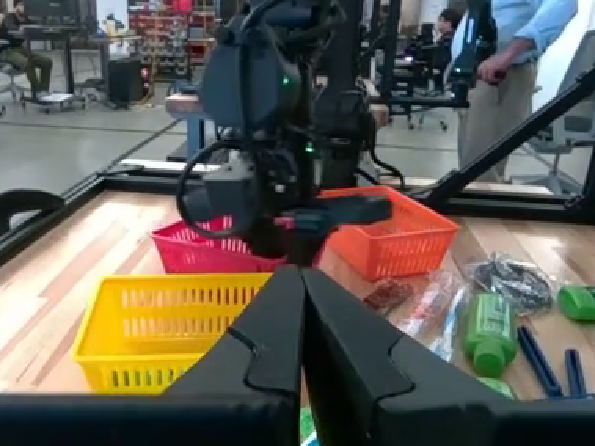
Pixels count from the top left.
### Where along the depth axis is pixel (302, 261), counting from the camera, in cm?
44.2 centimetres

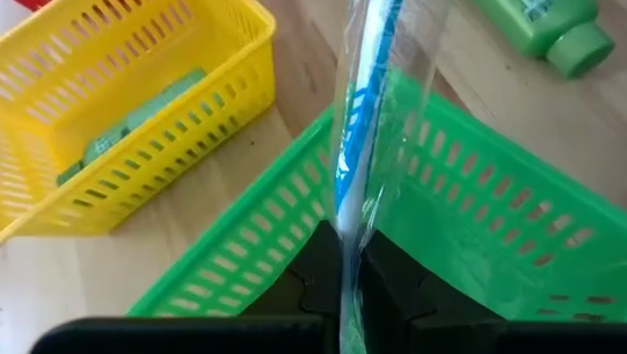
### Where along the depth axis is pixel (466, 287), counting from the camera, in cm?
16.5 centimetres

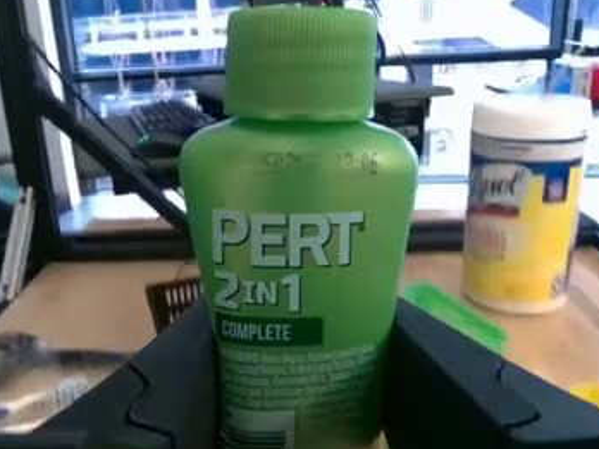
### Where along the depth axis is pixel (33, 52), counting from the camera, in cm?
67.1 centimetres

